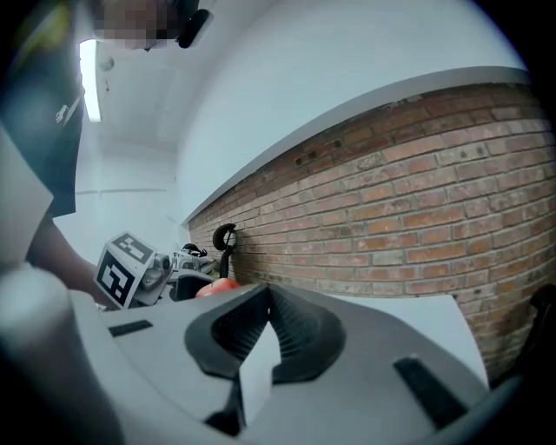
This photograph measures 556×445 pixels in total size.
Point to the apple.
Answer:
(217, 288)

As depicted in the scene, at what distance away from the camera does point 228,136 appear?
0.693 meters

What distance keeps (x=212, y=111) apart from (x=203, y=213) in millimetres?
1032

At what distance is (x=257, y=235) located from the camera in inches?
31.07

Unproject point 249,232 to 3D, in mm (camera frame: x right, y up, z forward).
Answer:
(-174, -72, 837)

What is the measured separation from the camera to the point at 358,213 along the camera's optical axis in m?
0.424

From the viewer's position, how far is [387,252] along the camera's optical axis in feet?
1.191

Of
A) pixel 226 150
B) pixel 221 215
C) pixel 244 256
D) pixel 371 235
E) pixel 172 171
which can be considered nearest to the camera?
pixel 371 235

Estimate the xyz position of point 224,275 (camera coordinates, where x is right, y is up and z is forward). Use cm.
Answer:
(-25.0, -26.2, 58.2)

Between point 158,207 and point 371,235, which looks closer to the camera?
point 371,235

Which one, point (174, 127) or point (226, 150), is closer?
point (226, 150)

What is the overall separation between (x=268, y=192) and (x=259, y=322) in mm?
658

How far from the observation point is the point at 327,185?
492 millimetres

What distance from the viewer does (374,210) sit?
1.265 ft

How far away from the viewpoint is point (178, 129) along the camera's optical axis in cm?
163.3

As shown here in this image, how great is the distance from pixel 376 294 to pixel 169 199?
2706mm

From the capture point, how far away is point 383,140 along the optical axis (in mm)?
332

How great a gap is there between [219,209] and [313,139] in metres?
0.929
